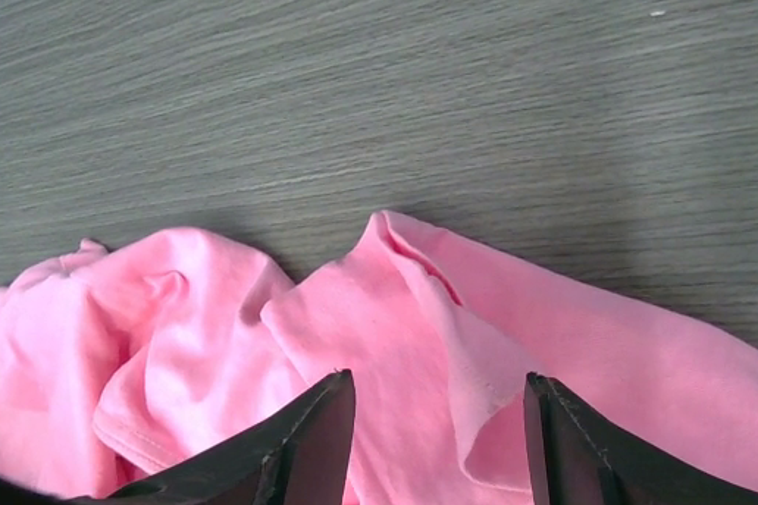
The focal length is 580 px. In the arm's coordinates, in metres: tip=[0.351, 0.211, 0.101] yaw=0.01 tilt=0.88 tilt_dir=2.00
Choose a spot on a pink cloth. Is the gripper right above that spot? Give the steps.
Pink cloth: at (130, 358)
Where the gripper would land: (472, 378)
Error right in the image ~ -0.191 m
Error up in the image ~ -0.012 m, after correcting for the viewing angle (in raw pixels, the point is above the landing spot)
Image right, in the arm's axes = (cos(yaw), sin(yaw)) = (cos(0.01), sin(0.01)) = (1.000, 0.010)
Image up, in the arm's axes = (-sin(yaw), cos(yaw)) = (-0.010, 1.000)
Move = error right * image right + error up * image up = -0.191 * (1.000, 0.010) + (-0.012) * (-0.010, 1.000) = (-0.191, -0.014) m
Target = tip + move = (0.351, 0.211) + (-0.191, -0.014) = (0.160, 0.197) m
Distance to move = sqrt((-0.191)**2 + (-0.014)**2) = 0.192 m
Lined up (within 0.02 m)? 0.192 >= 0.02, so no
